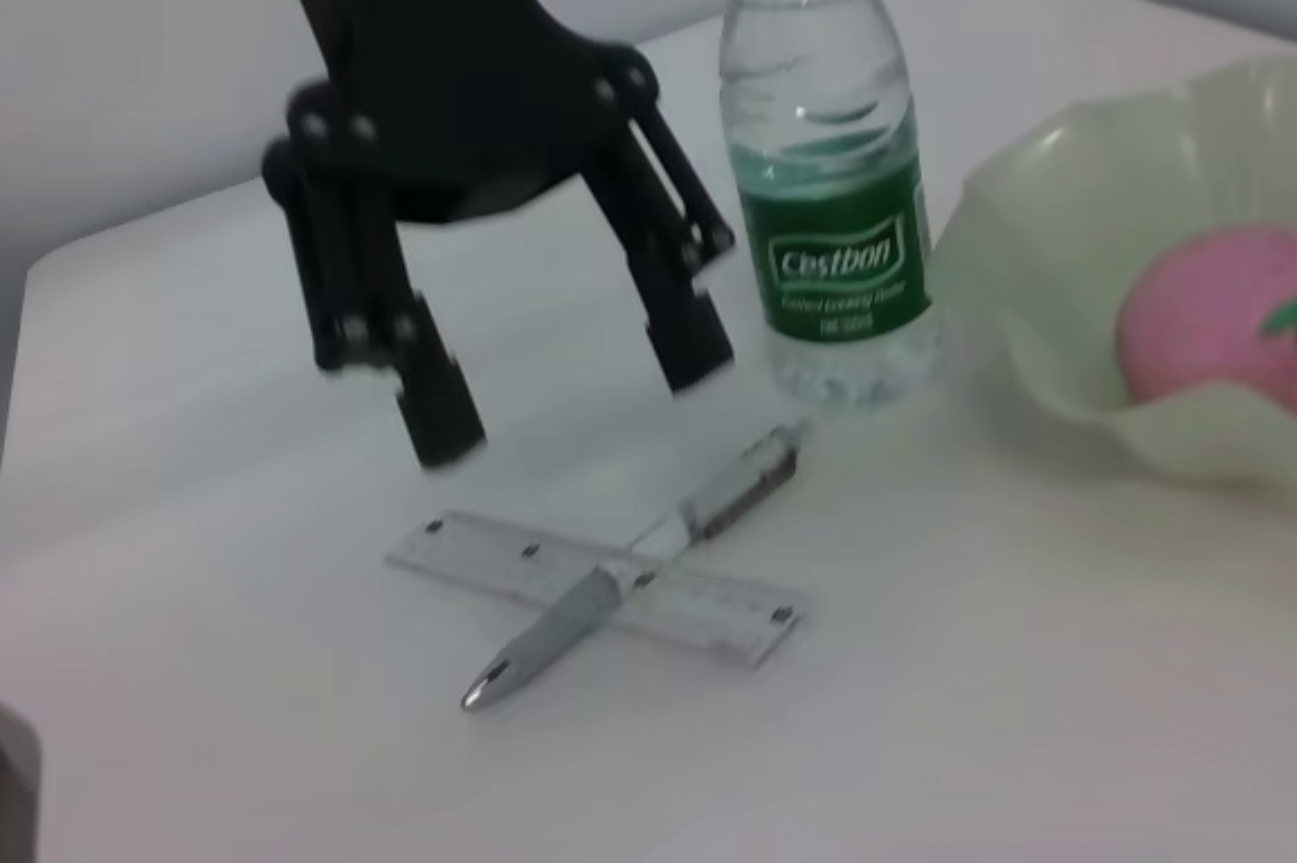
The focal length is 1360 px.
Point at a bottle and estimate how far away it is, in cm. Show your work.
Pixel: (821, 167)
Opposite edges: (725, 143), (912, 107)
Size in pixels = sqrt((912 - 725)^2 + (143 - 107)^2) = 190 px
Real size ≈ 5.8 cm
Depth = focal length * real size / size in pixels = 1360 * 5.8 / 190 = 41.5 cm
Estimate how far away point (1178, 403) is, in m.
0.334
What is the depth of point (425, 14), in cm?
30.7
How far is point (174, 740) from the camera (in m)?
0.397
